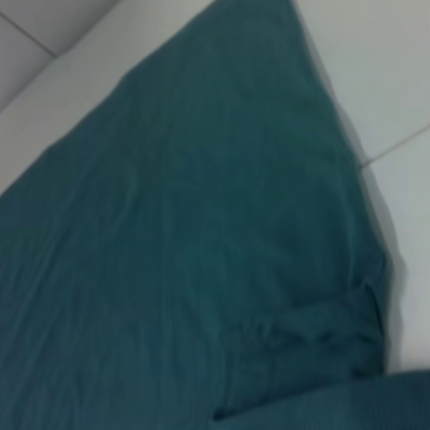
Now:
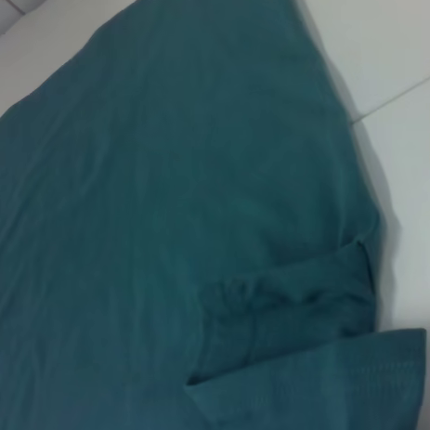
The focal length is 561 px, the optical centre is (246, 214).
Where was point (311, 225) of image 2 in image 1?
[324, 266]
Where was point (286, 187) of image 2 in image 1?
[300, 229]
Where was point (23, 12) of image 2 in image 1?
[55, 55]
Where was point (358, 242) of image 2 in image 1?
[366, 286]
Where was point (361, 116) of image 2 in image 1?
[370, 160]
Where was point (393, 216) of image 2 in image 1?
[399, 259]
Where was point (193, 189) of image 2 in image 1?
[215, 230]
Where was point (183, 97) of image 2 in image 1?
[205, 140]
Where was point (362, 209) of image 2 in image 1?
[370, 252]
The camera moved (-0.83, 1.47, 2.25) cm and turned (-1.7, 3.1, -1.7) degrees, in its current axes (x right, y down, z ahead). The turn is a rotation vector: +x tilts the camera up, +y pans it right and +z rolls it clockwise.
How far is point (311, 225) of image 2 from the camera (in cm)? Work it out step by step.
Match in image 1: (324, 266)
Lens distortion: small
With the camera's turn undone = (324, 266) rotated by (1.7, -3.1, 1.7) degrees = (292, 251)
Shift in y = 251 - 225 = 26 px
Pixels from centre = 251 - 214 = 37 px
Depth = (focal length * move down - pixels from centre * move ahead) / shift = (561 * 1.47 - 37 * 2.25) / 26 = (824.67 - 83.25) / 26 = 741.42 / 26 = 28.5 cm
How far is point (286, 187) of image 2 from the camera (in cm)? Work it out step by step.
Match in image 1: (300, 229)
Lens distortion: small
With the camera's turn undone = (300, 229) rotated by (1.7, -3.1, 1.7) degrees = (269, 213)
Shift in y = 213 - 187 = 26 px
Pixels from centre = 213 - 214 = -1 px
Depth = (focal length * move down - pixels from centre * move ahead) / shift = (561 * 1.47 - (-1) * 2.25) / 26 = (824.67 - (-2.25)) / 26 = 826.92 / 26 = 31.8 cm
